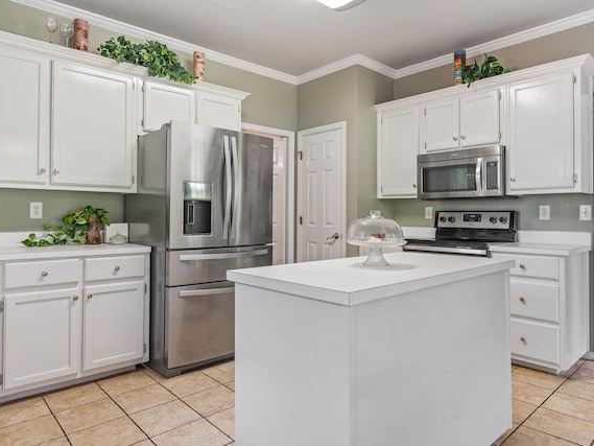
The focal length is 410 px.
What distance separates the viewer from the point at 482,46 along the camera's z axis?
12.0 ft

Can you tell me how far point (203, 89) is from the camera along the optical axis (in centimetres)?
356

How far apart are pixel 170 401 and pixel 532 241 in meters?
2.97

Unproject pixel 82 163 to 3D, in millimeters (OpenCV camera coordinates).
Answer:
(-1523, -424, 2963)

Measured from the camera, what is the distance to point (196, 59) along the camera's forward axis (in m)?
3.65

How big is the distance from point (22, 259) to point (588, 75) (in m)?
4.05

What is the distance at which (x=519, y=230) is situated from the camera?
340 centimetres

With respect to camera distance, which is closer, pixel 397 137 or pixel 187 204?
pixel 187 204

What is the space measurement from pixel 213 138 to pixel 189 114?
60 centimetres

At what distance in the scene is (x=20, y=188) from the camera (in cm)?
285

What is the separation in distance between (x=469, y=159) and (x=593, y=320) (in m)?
1.56

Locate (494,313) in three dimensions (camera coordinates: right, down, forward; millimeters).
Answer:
(918, 422, 1871)

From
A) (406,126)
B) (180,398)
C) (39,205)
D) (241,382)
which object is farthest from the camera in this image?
(406,126)

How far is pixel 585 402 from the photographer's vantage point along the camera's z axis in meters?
2.37

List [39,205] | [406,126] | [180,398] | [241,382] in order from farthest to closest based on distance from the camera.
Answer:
1. [406,126]
2. [39,205]
3. [180,398]
4. [241,382]

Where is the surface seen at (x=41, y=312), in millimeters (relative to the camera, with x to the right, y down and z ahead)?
(-1568, 551, 2560)

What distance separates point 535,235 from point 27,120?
3852mm

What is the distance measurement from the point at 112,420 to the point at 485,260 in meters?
2.15

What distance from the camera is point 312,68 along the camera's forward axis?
4337mm

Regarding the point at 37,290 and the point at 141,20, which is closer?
the point at 37,290

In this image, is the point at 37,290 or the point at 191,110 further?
the point at 191,110

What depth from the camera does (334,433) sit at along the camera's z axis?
49.8 inches

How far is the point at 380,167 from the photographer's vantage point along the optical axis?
4.16 m
